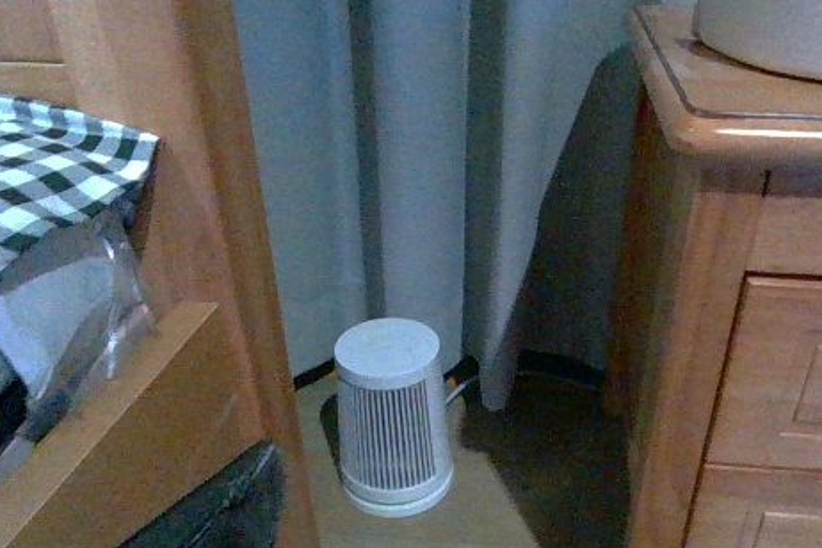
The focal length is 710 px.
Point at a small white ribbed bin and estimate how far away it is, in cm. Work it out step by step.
Position in the image: (392, 419)
Edge pixels: (391, 318), (397, 516)
Size in the image = sqrt((397 - 391)**2 + (516 - 318)**2) = 198 px
True size ~ 21.9 cm
Distance = focal length * true size / size in the image = 710 * 21.9 / 198 = 78.5 cm
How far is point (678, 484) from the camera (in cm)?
49.1
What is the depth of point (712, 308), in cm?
41.8
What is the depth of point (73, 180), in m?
0.288
